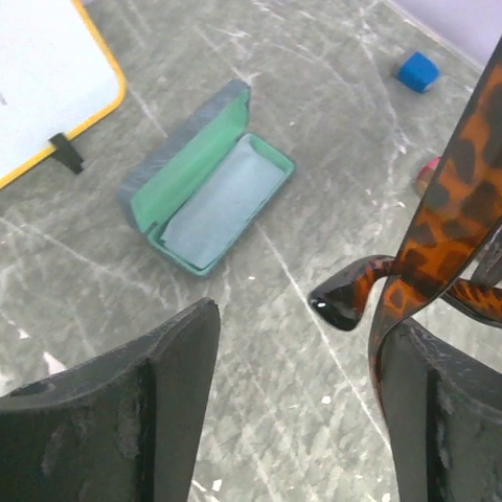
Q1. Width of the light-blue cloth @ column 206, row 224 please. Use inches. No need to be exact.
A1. around 2 in

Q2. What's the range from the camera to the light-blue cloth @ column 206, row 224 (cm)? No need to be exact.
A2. around 43 cm

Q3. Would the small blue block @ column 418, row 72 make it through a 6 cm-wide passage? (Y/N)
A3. Y

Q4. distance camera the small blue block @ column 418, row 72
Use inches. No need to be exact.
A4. around 22 in

